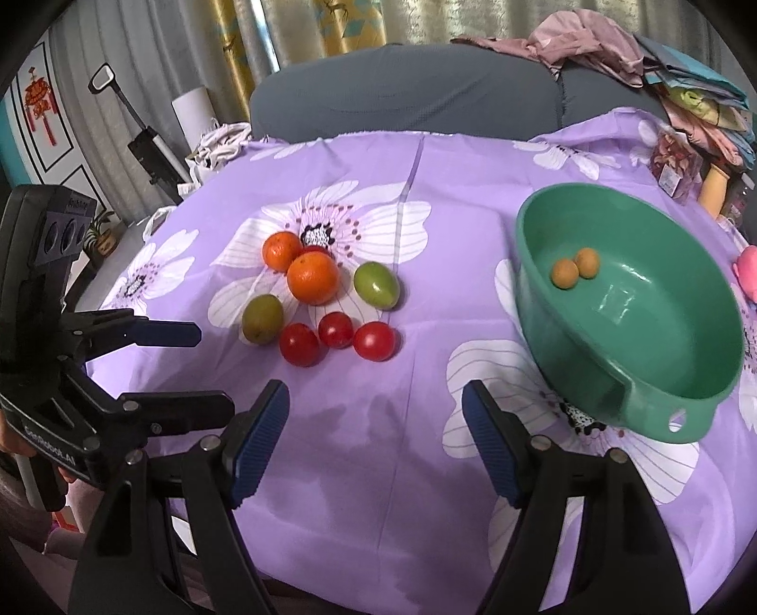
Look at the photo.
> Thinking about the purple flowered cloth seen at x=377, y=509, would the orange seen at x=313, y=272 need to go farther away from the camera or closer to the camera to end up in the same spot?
closer
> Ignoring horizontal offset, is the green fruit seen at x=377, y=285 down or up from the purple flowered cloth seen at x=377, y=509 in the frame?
up
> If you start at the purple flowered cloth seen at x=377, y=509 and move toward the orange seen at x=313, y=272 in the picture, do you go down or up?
up
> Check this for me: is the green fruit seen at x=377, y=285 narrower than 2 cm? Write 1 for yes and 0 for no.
0
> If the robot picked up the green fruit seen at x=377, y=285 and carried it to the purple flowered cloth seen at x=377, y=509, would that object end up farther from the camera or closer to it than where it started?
closer
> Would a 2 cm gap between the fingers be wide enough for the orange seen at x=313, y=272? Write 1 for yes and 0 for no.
0
